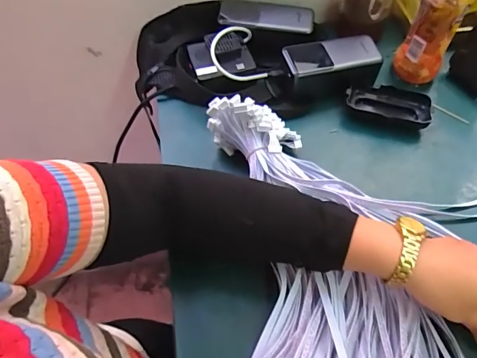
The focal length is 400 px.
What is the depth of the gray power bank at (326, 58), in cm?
51.8
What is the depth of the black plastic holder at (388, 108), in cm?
53.1
